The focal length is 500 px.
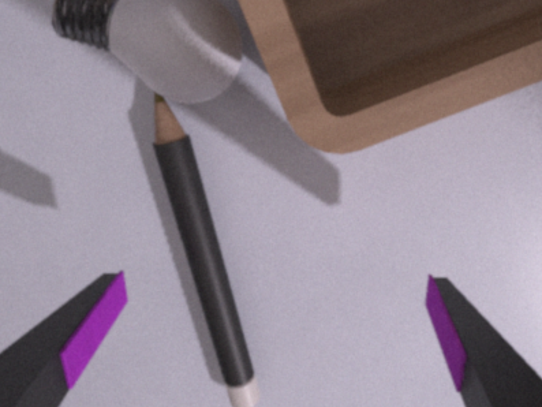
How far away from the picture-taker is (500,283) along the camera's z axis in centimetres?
16.5

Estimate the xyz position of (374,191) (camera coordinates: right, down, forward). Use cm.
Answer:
(3.3, -0.4, 15.7)

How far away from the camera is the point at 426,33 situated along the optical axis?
0.138 meters

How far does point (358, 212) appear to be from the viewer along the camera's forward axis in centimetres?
16.0

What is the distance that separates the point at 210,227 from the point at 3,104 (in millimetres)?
70

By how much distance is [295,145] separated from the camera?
0.154m

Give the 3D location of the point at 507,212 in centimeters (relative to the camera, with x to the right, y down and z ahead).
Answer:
(7.7, 0.3, 15.7)

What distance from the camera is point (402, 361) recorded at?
178mm

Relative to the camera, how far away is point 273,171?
6.20 inches

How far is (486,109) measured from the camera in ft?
0.480

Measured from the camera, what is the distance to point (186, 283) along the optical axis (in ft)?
0.566
